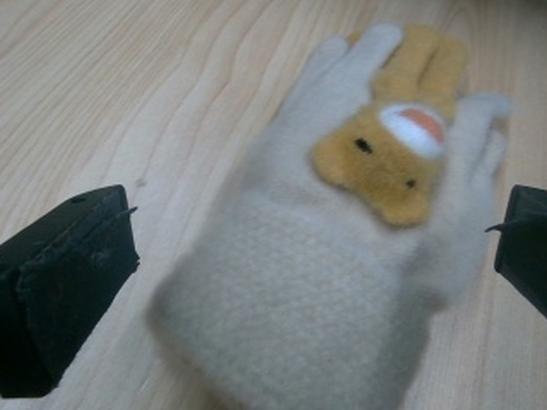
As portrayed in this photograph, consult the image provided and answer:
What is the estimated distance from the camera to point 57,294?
6.2 centimetres

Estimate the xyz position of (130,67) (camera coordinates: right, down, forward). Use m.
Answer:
(-0.072, -0.070, 0.190)

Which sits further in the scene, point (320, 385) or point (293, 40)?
point (293, 40)

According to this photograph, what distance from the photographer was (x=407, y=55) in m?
0.17

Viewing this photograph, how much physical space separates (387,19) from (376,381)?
0.21 m

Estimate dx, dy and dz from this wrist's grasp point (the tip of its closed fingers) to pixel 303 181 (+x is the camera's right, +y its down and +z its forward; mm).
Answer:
(-5, -9, 4)

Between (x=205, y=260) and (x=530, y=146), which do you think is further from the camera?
(x=530, y=146)

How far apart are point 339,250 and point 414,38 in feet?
0.44

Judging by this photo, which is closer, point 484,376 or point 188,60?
point 484,376

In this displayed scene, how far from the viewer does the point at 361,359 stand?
9.6 cm

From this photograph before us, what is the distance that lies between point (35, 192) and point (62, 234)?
10.6 cm

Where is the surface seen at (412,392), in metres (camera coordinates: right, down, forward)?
(0.049, 0.066, 0.127)

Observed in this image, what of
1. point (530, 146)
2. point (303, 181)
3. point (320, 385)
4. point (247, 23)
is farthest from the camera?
point (247, 23)

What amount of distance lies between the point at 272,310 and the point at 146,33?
17.5cm

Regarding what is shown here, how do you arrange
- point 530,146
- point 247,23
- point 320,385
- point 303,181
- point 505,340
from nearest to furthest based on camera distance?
1. point 320,385
2. point 303,181
3. point 505,340
4. point 530,146
5. point 247,23

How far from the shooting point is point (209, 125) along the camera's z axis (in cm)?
17.6

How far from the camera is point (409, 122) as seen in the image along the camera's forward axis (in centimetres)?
10.6

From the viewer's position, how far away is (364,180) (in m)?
0.11

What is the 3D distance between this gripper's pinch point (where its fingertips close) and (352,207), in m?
0.01

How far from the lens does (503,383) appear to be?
0.428 feet

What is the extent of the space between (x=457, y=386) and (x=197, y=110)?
0.521 ft

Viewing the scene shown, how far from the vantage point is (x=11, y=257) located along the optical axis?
0.06m

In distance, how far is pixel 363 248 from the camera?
0.343ft

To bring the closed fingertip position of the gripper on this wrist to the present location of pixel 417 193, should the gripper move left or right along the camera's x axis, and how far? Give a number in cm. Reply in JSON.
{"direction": "right", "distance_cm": 3.0}

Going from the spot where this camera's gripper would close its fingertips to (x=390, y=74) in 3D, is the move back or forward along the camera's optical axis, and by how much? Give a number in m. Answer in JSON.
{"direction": "forward", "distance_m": 0.043}

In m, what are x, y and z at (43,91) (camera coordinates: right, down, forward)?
(-0.108, -0.053, 0.178)

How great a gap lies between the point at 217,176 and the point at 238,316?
0.261ft
